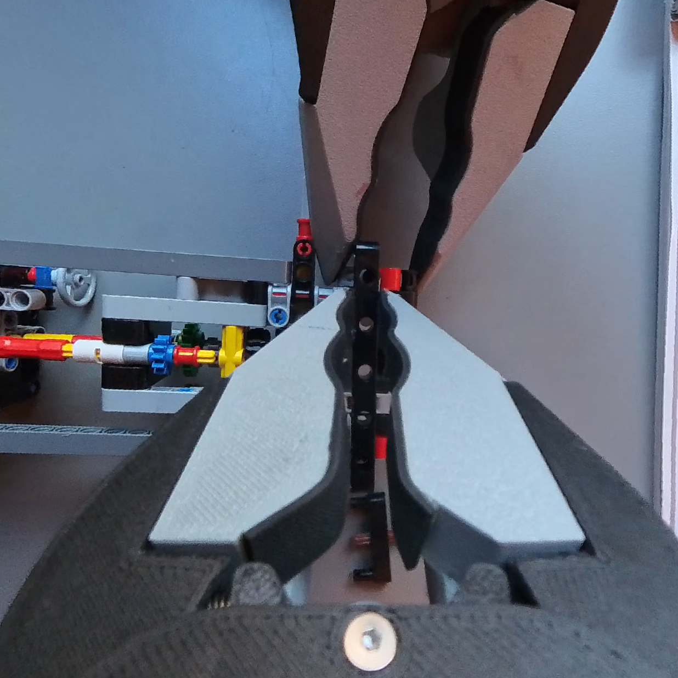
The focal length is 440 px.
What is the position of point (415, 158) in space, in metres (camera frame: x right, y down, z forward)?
(0.036, -0.082, 0.199)

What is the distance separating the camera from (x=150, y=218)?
0.205 m

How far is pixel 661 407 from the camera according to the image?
0.189 meters

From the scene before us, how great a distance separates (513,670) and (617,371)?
18.5 centimetres

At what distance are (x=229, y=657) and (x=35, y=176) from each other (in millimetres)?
228

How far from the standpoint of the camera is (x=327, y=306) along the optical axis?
0.401 ft

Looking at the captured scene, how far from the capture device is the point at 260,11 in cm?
20.3

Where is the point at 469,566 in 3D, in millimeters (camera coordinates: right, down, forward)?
(20, 34, 65)

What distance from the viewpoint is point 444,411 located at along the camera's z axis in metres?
0.087

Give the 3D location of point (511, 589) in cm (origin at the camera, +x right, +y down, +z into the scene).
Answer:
(2.4, 3.4, 5.9)

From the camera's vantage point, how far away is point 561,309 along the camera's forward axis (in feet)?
0.640

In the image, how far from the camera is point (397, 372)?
0.342ft

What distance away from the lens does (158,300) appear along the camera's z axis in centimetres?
15.5

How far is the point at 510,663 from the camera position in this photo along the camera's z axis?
0.154 ft
